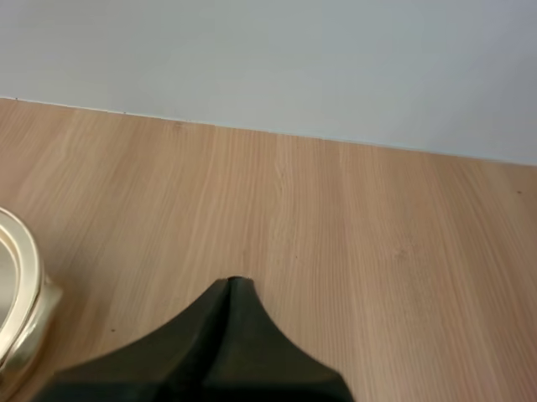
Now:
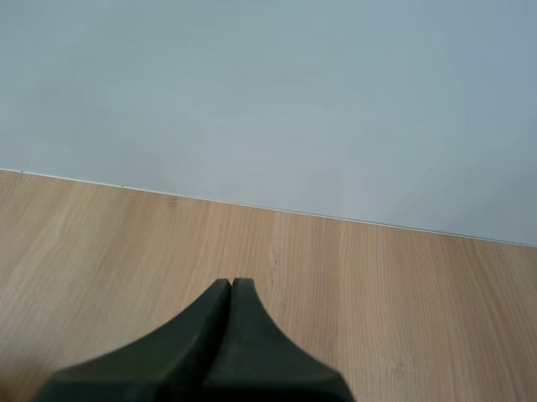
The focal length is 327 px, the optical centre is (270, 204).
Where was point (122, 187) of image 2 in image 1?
[124, 113]
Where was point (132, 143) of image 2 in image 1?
[141, 57]
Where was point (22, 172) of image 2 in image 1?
[16, 98]
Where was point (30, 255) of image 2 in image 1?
[37, 170]
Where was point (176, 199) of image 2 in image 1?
[180, 124]
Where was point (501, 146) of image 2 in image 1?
[486, 50]
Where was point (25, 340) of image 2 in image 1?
[44, 241]
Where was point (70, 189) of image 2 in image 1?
[70, 115]
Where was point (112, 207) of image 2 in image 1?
[116, 130]
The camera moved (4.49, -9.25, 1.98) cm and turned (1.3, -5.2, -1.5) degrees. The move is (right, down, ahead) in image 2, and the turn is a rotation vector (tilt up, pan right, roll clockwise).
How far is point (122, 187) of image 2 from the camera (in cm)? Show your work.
In image 1: (124, 113)
Lens distortion: small
Corrected for the turn = (124, 113) rotated by (-1.3, 5.2, 1.5) degrees = (161, 121)
Parallax in y = 121 - 187 = -66 px
Pixels from centre = 121 - 204 = -83 px
Depth = (focal length * move down - pixels from centre * move ahead) / parallax = (327 * (-9.25) - (-83) * 1.98) / (-66) = (-3024.75 - (-164.34)) / (-66) = -2860.41 / (-66) = 43.3 cm
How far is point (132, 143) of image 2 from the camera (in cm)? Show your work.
In image 1: (141, 57)
Lens distortion: small
Corrected for the turn = (141, 57) rotated by (-1.3, 5.2, 1.5) degrees = (179, 67)
Parallax in y = 67 - 143 = -76 px
Pixels from centre = 67 - 204 = -137 px
Depth = (focal length * move down - pixels from centre * move ahead) / parallax = (327 * (-9.25) - (-137) * 1.98) / (-76) = (-3024.75 - (-271.26)) / (-76) = -2753.49 / (-76) = 36.2 cm
